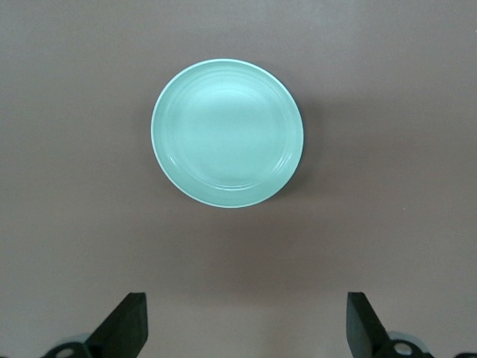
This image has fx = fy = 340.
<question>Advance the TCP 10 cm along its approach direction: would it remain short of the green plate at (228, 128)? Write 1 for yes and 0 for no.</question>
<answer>1</answer>
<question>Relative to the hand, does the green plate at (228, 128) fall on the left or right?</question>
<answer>left</answer>
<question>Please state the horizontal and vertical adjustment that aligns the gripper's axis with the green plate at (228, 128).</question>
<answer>left 4.5 cm; up 9.4 cm</answer>
